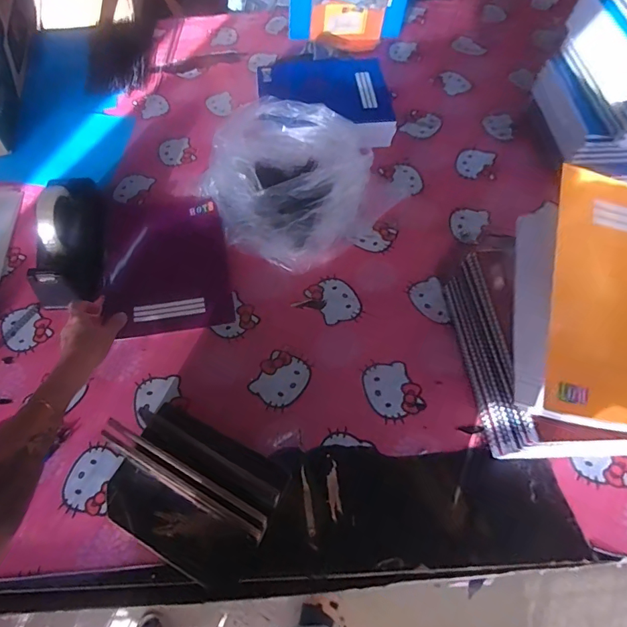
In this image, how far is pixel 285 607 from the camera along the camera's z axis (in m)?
1.25

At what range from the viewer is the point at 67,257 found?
25.15 inches

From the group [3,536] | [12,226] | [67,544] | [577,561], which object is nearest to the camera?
[3,536]

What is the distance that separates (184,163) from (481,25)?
32.44 inches

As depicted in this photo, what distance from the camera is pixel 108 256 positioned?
68.5 centimetres

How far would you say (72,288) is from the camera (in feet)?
2.12

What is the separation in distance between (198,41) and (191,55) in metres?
0.06

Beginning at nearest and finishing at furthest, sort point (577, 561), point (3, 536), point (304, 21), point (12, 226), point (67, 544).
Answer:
point (3, 536), point (67, 544), point (577, 561), point (12, 226), point (304, 21)

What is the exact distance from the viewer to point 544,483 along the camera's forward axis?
1.992ft

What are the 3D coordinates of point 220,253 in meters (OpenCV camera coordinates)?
(-0.158, -0.099, 0.722)

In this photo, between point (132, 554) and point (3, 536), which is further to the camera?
point (132, 554)

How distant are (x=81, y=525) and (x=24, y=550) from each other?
6.9 centimetres

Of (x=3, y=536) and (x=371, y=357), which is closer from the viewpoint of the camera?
(x=3, y=536)

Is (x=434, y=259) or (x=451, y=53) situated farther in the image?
(x=451, y=53)

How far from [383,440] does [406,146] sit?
1.895ft

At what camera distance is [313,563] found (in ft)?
1.78

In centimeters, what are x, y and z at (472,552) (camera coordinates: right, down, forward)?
(17.5, 27.4, 56.0)

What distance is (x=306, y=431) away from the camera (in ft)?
1.99

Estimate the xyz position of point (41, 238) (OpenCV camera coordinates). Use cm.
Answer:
(-40.5, -11.1, 60.9)

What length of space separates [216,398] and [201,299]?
0.525ft

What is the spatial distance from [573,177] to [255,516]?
18.72 inches

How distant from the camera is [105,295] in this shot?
0.67m

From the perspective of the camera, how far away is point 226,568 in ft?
1.74
